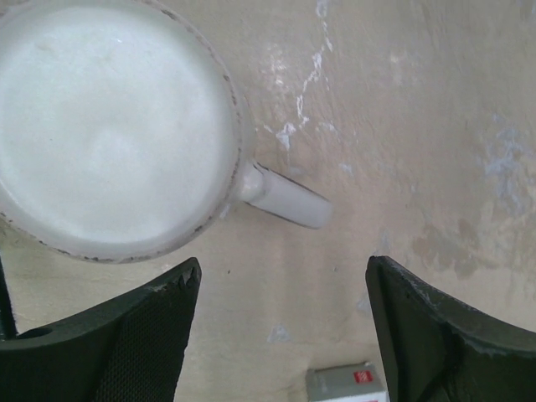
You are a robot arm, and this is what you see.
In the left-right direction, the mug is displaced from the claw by 6.5 cm to the left.
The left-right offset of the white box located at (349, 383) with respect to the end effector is 3.7 cm to the right.
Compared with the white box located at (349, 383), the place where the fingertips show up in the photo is higher.
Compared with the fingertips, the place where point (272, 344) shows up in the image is lower.
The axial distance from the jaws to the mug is 2.5 cm.
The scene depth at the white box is 26.0 cm.
